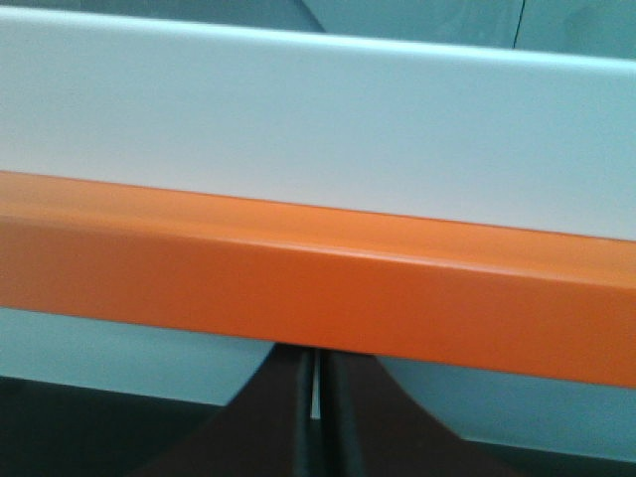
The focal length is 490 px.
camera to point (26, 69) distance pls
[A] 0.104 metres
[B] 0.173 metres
[A]

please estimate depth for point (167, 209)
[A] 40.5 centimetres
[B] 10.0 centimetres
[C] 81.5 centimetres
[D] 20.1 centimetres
[B]

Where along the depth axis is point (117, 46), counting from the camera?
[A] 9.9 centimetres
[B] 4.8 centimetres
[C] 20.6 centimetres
[A]

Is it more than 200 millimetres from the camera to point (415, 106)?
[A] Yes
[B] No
[B]

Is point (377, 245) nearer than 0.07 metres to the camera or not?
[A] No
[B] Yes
[A]

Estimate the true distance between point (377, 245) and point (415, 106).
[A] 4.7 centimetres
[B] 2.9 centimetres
[B]

